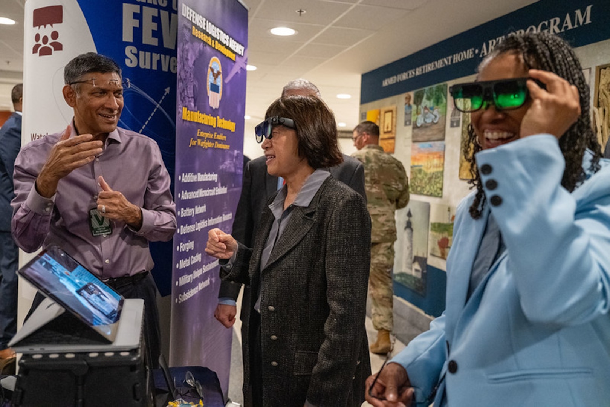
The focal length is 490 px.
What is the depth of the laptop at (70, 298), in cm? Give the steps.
Edge pixels: (12, 338), (117, 338)
Physical size: about 21.7 cm
Apparent size = 117 - 12 = 105 px
Distance = focal length * physical size / apparent size = 490 * 21.7 / 105 = 101.3 cm
